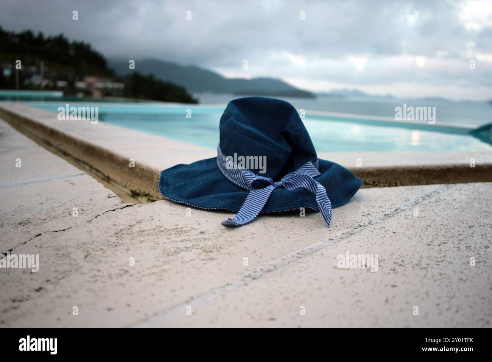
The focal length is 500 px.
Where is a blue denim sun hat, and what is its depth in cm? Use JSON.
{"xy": [260, 166], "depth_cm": 88.9}
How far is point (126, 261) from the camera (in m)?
0.658
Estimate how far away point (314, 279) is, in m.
0.627
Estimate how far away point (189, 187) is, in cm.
90.3
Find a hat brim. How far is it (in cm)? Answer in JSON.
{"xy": [232, 197], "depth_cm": 85.6}
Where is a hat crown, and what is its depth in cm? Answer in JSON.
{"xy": [267, 134], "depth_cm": 90.5}
